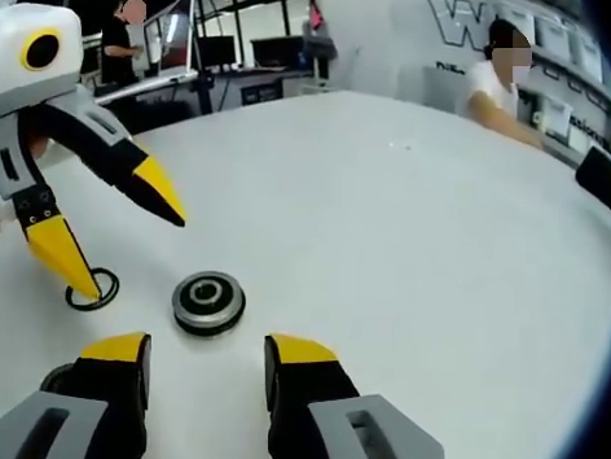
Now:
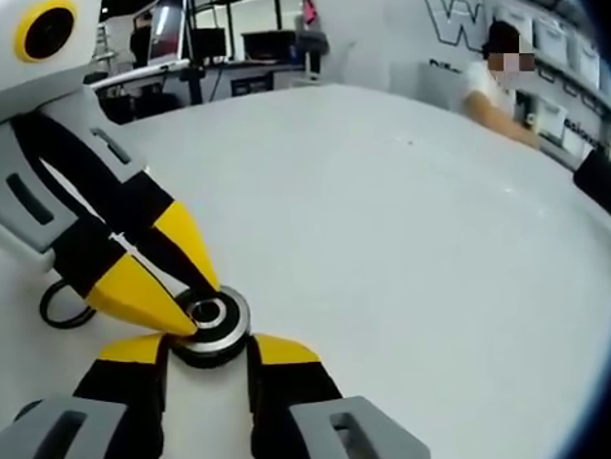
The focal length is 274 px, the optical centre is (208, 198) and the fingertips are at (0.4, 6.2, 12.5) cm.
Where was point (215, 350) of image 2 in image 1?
[212, 321]
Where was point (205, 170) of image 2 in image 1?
[212, 175]
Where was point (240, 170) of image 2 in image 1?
[244, 175]
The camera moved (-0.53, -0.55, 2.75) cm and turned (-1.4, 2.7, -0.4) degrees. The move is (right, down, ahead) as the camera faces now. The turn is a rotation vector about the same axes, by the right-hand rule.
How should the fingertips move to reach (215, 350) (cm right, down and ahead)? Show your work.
In image 1: (212, 321)
Lens distortion: too large to triangulate
Estimated depth ≈ 10.4 cm
Right of the camera ≈ 0.3 cm
Down from the camera ≈ 6.4 cm
From the fingertips = (right, down, depth) − fingertips = (0.3, 6.4, 10.4) − (0.4, 6.2, 12.5) = (-0.1, 0.2, -2.1) cm
Between the fingers? yes
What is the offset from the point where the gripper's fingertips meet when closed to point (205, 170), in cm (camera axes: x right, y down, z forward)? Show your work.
In image 1: (212, 175)
Lens distortion: small
With the camera's turn undone = (212, 175) rotated by (1.4, -2.7, 0.4) degrees = (199, 168)
Disparity in x = 199 − 205 = -6 px, too small to triangulate
Estimated depth ≈ 29.5 cm
Right of the camera = (x − centre x) × depth ÷ focal length = (205 − 208) × 29.5 ÷ 274 = -0.3 cm
Down from the camera = (y − centre y) × depth ÷ focal length = (170 − 198) × 29.5 ÷ 274 = -3.0 cm
From the fingertips = (right, down, depth) − fingertips = (-0.3, -3.0, 29.5) − (0.4, 6.2, 12.5) = (-0.7, -9.2, 17.0) cm
Between the fingers? no
